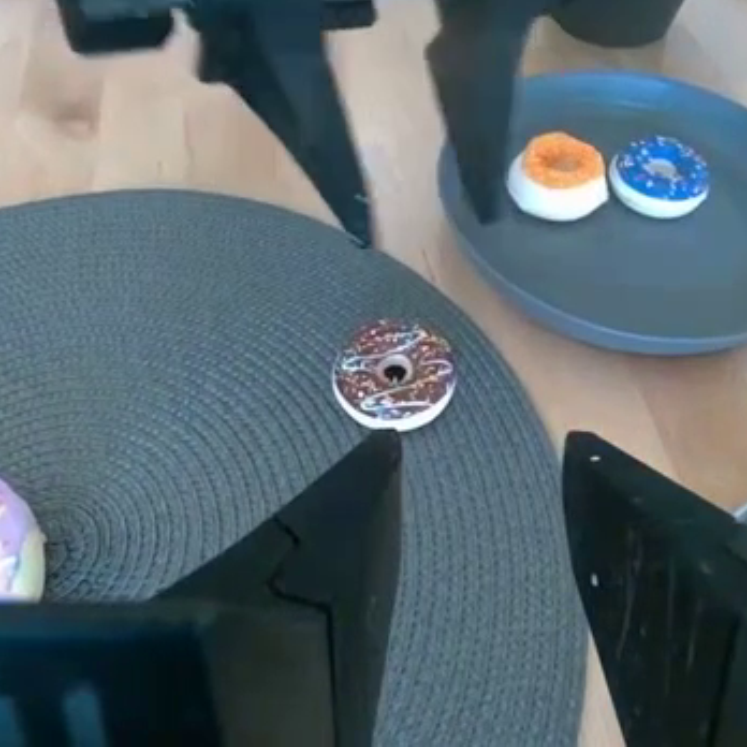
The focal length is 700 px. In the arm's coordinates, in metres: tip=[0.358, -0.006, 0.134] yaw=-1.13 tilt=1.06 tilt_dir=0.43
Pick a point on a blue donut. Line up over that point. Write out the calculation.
Blue donut: at (653, 149)
Where the gripper would land: (452, 707)
Error right in the picture ≈ 0.106 m
Error up in the picture ≈ 0.257 m
Picture right, in the arm's axes = (cos(yaw), sin(yaw)) = (cos(-1.13), sin(-1.13)) = (0.427, -0.904)
Picture up, in the arm's axes = (-sin(yaw), cos(yaw)) = (0.904, 0.427)
Move = error right × picture right + error up × picture up = 0.106 × (0.427, -0.904) + 0.257 × (0.904, 0.427) = (0.278, 0.014) m
New position = tip + move = (0.358, -0.006) + (0.278, 0.014) = (0.636, 0.008) m
Length of the move = √(0.278² + 0.014²) = 0.278 m
Lined up before the move (within 0.02 m)? 0.278 ≥ 0.02, so no
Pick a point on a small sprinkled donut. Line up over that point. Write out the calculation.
Small sprinkled donut: at (559, 189)
Where the gripper would land: (452, 707)
Error right in the picture ≈ 0.052 m
Error up in the picture ≈ 0.219 m
Picture right, in the arm's axes = (cos(yaw), sin(yaw)) = (cos(-1.13), sin(-1.13)) = (0.427, -0.904)
Picture up, in the arm's axes = (-sin(yaw), cos(yaw)) = (0.904, 0.427)
Move = error right × picture right + error up × picture up = 0.052 × (0.427, -0.904) + 0.219 × (0.904, 0.427) = (0.220, 0.047) m
New position = tip + move = (0.358, -0.006) + (0.220, 0.047) = (0.578, 0.041) m
Length of the move = √(0.220² + 0.047²) = 0.225 m
Lined up before the move (within 0.02 m)? 0.225 ≥ 0.02, so no
